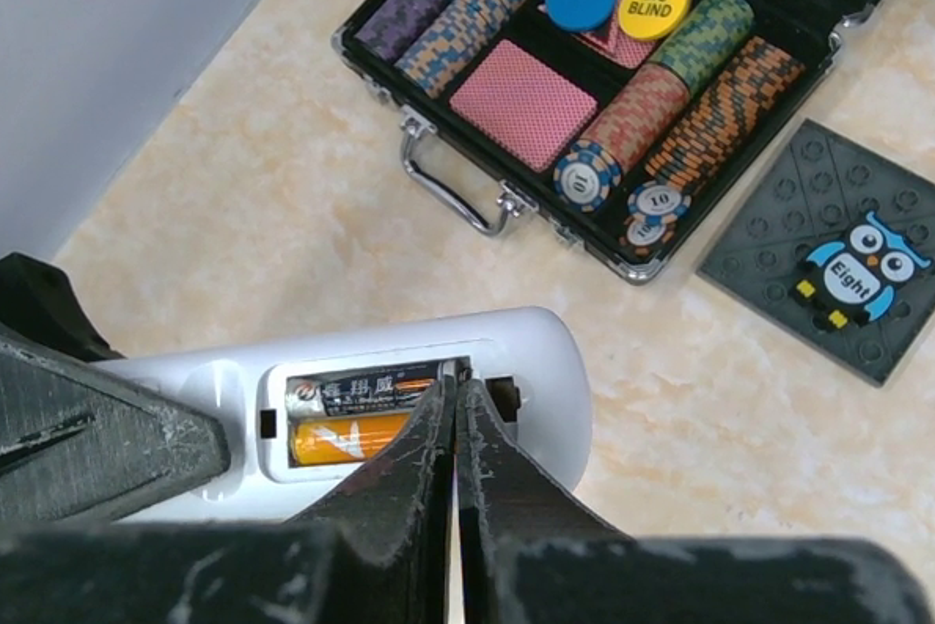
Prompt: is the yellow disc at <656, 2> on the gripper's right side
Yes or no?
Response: Yes

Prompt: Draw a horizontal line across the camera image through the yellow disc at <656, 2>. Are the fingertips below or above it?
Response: Below

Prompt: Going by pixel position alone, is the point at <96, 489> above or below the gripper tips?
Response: Below

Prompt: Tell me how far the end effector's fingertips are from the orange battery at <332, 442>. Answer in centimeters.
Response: 3.1 centimeters

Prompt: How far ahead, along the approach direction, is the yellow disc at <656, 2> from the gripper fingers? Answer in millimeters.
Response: 373 millimeters

